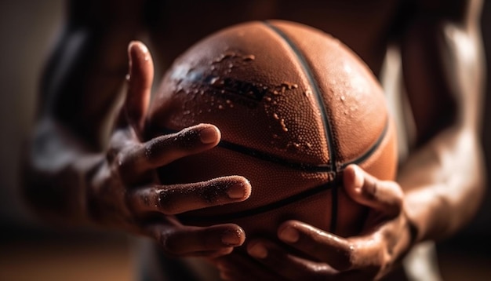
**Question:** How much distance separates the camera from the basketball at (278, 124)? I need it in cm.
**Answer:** Roughly 85.0 cm.

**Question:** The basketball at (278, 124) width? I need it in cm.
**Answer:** 23.7 cm

